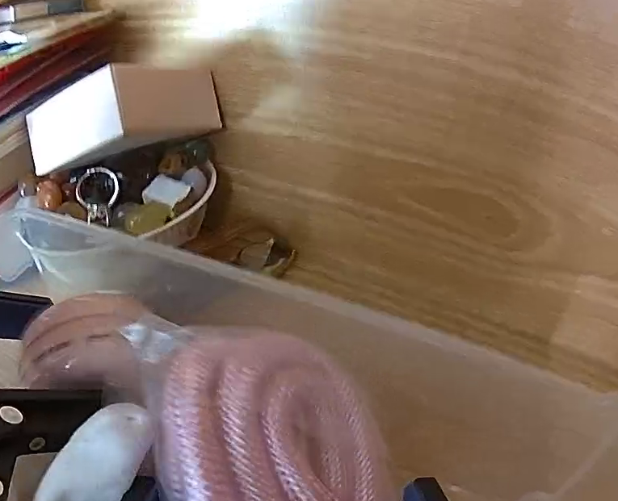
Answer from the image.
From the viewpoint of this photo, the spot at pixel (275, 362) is 11.9 cm away.
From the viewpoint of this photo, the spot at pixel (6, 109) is 20.5 cm away.
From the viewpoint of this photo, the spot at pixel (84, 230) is 18.4 cm away.
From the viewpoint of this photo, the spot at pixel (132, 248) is 17.5 cm away.
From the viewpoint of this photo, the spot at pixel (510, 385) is 13.6 cm away.
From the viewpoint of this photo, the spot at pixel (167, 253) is 17.0 cm away.
